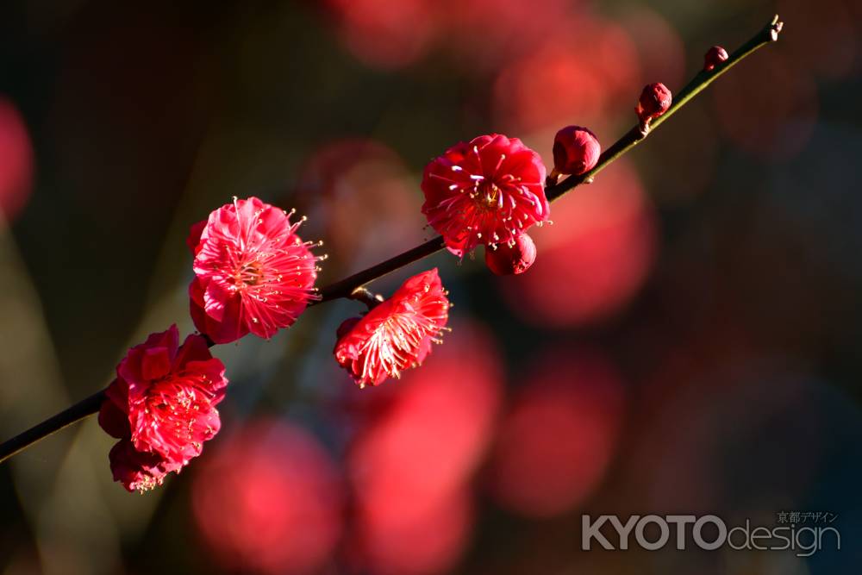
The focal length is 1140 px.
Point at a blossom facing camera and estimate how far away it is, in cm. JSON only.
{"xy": [161, 408], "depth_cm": 19.5}
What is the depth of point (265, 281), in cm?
19.9
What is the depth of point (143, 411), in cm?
19.0
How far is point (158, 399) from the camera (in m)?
0.19
